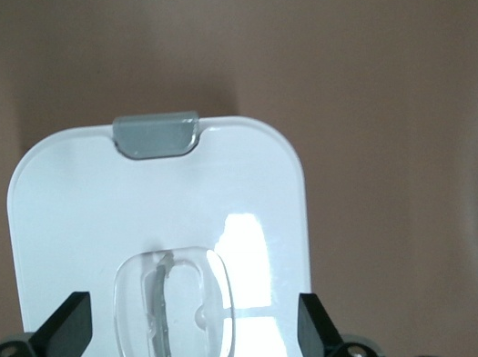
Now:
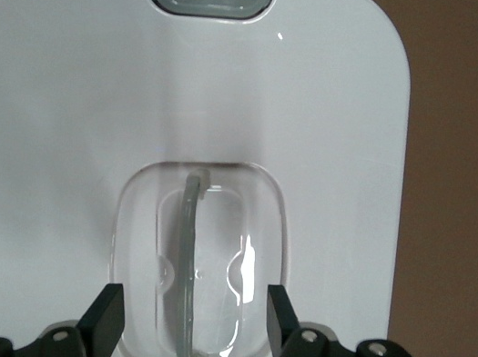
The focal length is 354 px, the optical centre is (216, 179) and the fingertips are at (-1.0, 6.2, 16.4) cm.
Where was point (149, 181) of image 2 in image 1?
[134, 266]
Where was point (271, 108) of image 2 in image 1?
[209, 208]
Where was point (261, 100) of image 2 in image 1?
[201, 204]
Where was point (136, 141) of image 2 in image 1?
[122, 242]
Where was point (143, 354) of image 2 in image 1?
out of view
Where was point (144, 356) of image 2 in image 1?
out of view
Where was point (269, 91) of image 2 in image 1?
[206, 197]
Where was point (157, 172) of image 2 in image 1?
[138, 259]
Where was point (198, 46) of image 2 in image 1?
[155, 177]
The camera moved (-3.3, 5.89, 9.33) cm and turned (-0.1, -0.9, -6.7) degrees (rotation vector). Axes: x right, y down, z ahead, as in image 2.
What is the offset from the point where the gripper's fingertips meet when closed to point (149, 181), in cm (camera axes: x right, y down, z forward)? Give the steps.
Same point in image 1: (134, 266)
Lens distortion: small
Without the rotation = (134, 266) rotated by (0.1, 0.9, 6.7) degrees = (130, 255)
Shift in y = 255 - 181 = 74 px
Pixels from centre = 255 - 179 = 76 px
Depth = (focal length * move down - pixels from centre * move ahead) / shift = (354 * 5.89 - 76 * 9.33) / 74 = (2085.06 - 709.08) / 74 = 1375.98 / 74 = 18.6 cm
Right of the camera = (x - centre x) * depth / focal length = (149 - 216) * 18.6 / 354 = -3.5 cm
Down from the camera = (y - centre y) * depth / focal length = (181 - 179) * 18.6 / 354 = 0.1 cm
Offset = (right, down, depth) - fingertips = (-3.5, 0.1, 18.6) - (-1.0, 6.2, 16.4) = (-2.5, -6.1, 2.2) cm
Is that point where the fingertips would close? no
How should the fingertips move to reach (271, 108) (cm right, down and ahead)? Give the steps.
Same point in image 1: (209, 208)
Lens distortion: small
Without the rotation = (209, 208) rotated by (0.1, 0.9, 6.7) degrees = (211, 207)
Shift in y = 207 - 108 = 99 px
Pixels from centre = 207 - 179 = 28 px
Depth = (focal length * move down - pixels from centre * move ahead) / shift = (354 * 5.89 - 28 * 9.33) / 99 = (2085.06 - 261.24) / 99 = 1823.82 / 99 = 18.4 cm
Right of the camera = (x - centre x) * depth / focal length = (271 - 216) * 18.4 / 354 = 2.9 cm
Down from the camera = (y - centre y) * depth / focal length = (108 - 179) * 18.4 / 354 = -3.7 cm
Offset = (right, down, depth) - fingertips = (2.9, -3.7, 18.4) - (-1.0, 6.2, 16.4) = (3.9, -9.9, 2.0) cm
Is that point where the fingertips would close? no
